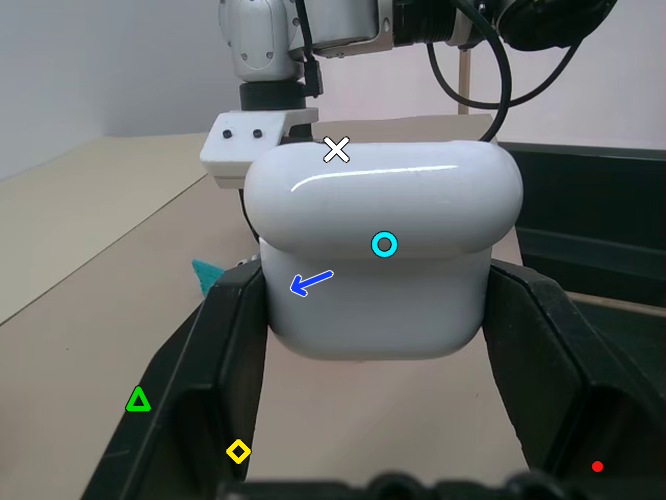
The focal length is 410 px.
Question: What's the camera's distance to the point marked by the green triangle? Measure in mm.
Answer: ~61mm

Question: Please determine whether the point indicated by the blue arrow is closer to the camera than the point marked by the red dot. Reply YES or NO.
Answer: NO

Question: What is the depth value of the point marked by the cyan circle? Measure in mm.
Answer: ~73mm

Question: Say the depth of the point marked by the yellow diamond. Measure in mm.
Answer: ~68mm

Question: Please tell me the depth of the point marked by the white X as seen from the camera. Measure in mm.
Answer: ~75mm

